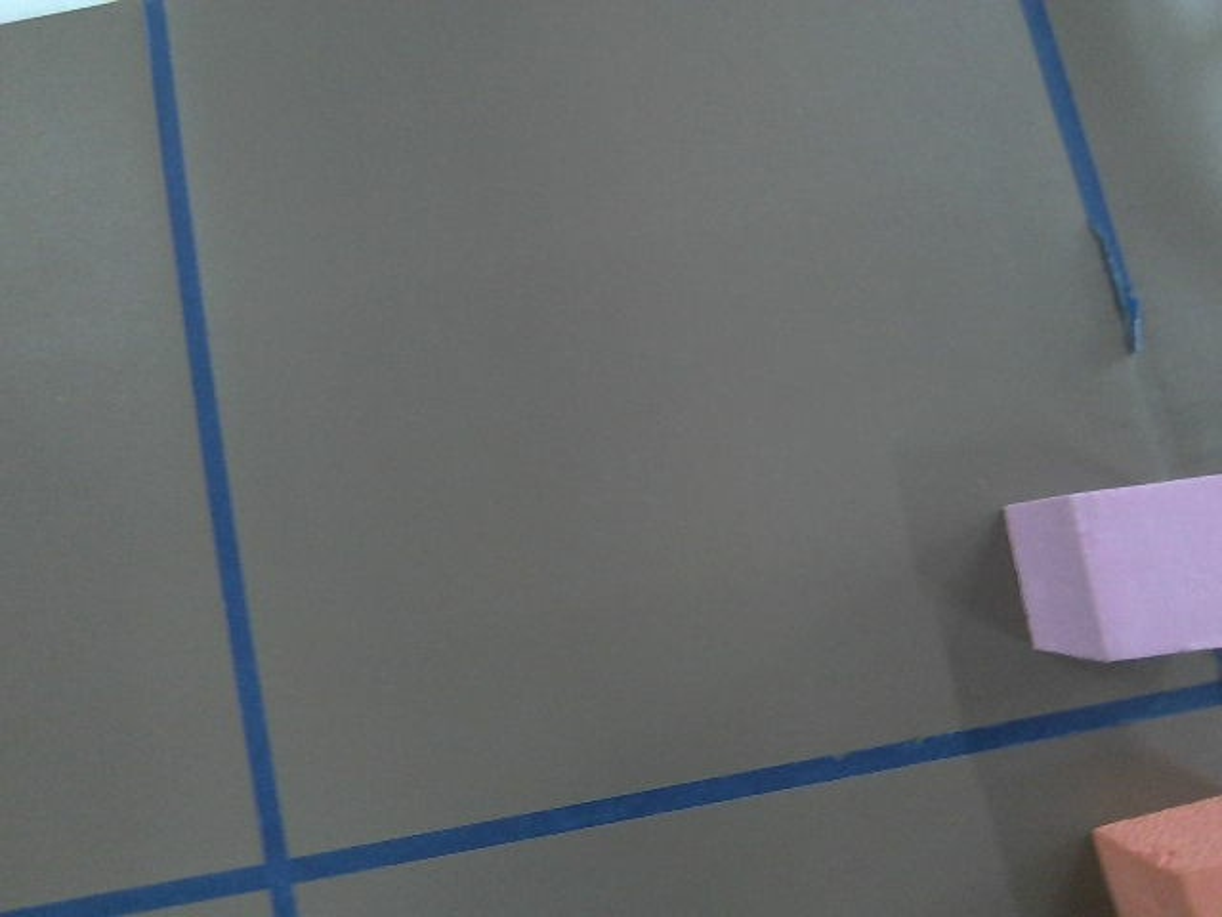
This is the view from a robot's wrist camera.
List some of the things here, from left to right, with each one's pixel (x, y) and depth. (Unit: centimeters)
purple block: [1133, 572], 30.9 cm
orange block: [1169, 862], 31.0 cm

